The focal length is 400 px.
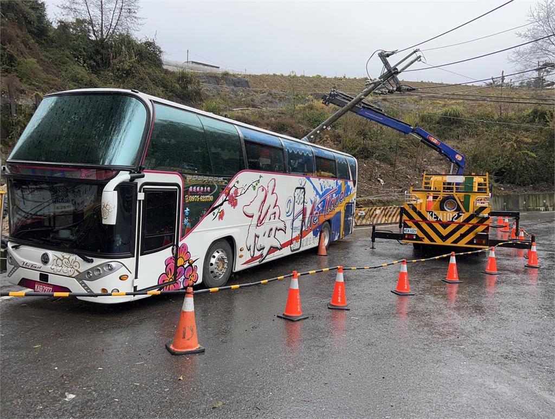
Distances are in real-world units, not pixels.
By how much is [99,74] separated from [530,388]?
27.8 meters

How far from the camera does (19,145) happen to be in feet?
20.6

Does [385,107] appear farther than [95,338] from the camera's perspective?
Yes

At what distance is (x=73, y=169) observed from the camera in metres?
5.68

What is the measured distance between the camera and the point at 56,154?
5.93 metres

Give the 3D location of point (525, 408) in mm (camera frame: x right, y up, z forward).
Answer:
(2377, -1907, 3805)

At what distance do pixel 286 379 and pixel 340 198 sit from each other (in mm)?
10486

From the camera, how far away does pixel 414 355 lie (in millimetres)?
4965

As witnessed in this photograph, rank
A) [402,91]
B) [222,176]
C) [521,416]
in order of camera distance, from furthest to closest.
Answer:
[402,91]
[222,176]
[521,416]

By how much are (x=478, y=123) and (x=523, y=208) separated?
12.3 meters

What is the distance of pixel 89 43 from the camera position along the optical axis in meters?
26.5

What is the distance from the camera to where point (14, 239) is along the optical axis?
6152 mm

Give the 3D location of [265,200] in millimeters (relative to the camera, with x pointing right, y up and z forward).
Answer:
(-287, 217, 9352)

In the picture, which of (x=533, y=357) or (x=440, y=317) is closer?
(x=533, y=357)

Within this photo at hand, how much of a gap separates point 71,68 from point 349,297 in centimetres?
2310

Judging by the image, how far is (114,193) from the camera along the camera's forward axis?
210 inches

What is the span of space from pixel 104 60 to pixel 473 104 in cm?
4711

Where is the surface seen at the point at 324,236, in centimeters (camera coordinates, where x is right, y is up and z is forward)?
(157, -89, 1327)

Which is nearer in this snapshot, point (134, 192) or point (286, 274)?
point (134, 192)

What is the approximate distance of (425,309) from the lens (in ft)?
23.2

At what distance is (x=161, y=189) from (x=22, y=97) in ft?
55.4

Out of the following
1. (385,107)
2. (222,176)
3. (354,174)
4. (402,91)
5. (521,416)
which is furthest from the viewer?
(385,107)

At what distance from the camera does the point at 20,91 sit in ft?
62.7
